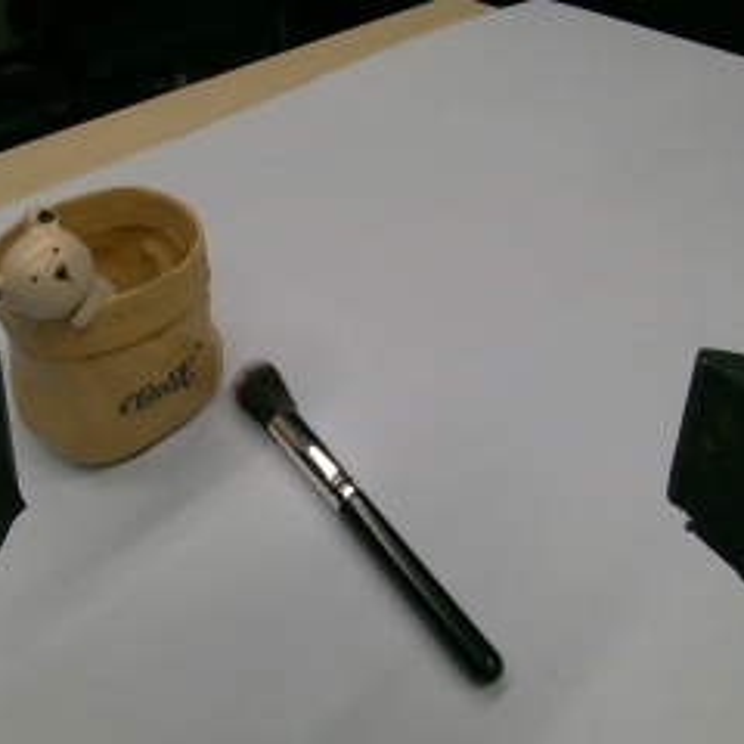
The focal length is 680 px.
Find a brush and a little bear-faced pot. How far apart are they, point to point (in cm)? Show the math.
Brush: pixel (361, 516), depth ≈ 23.4 cm
Little bear-faced pot: pixel (110, 320), depth ≈ 21.6 cm
Gap in the image plane ≈ 10.6 cm
Depth gap = 23.4 - 21.6 = 1.8 cm
Total distance = √(gap in the image plane² + depth gap²) = √(10.6² + 1.8²) = 10.8 cm
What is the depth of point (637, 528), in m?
0.238
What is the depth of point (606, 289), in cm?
32.9
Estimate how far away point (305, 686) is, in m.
0.202
